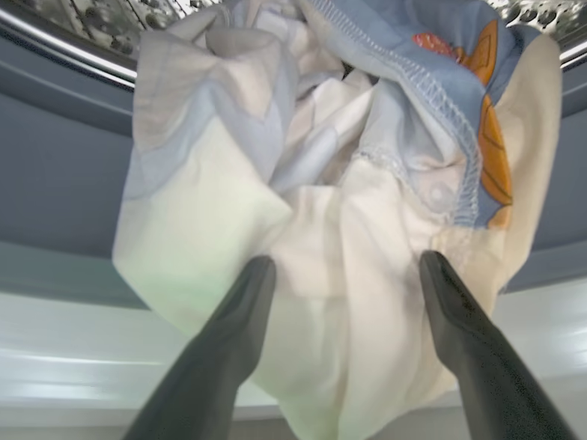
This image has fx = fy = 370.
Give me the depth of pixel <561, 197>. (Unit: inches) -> Roughly 4.3 in.
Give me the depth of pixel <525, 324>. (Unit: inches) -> Roughly 5.7 in.
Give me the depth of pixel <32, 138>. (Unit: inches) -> Roughly 5.4 in.
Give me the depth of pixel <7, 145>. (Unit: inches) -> Roughly 5.1 in.
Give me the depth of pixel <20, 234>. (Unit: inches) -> Roughly 4.6 in.
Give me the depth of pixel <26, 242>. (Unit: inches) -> Roughly 4.6 in.
